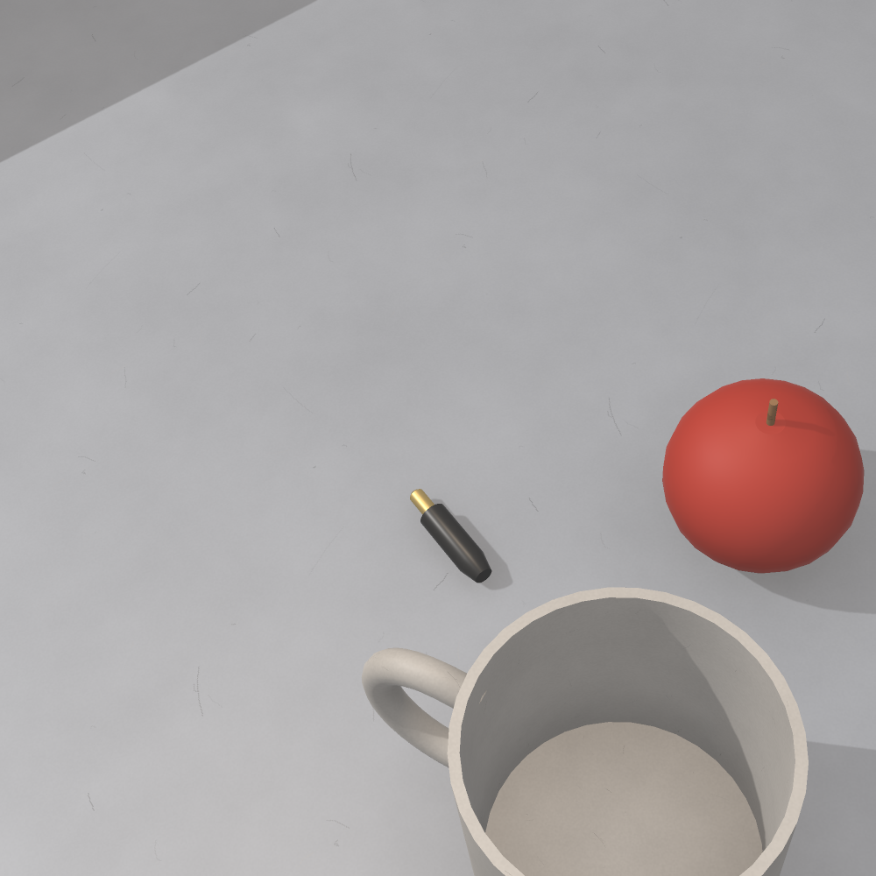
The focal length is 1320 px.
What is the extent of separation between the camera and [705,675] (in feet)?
1.18

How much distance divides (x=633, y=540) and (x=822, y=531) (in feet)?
0.23

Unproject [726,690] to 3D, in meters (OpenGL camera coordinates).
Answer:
(0.078, -0.068, -0.355)

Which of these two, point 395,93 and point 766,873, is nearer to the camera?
point 766,873

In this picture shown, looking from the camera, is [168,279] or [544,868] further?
[168,279]

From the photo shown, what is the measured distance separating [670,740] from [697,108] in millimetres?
290

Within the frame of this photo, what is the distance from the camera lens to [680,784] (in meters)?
0.39

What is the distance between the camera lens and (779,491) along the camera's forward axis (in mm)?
391

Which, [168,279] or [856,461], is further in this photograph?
[168,279]

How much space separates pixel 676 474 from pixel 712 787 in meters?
0.09

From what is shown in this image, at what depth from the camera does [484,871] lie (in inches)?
12.65

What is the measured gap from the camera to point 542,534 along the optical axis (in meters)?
0.45

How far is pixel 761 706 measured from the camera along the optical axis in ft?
1.11

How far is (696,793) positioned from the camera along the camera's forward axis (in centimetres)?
38.8

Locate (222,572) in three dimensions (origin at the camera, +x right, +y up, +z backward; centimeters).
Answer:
(-7.4, -4.6, -45.5)

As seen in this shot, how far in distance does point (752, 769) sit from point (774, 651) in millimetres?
58

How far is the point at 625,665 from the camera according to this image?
372mm
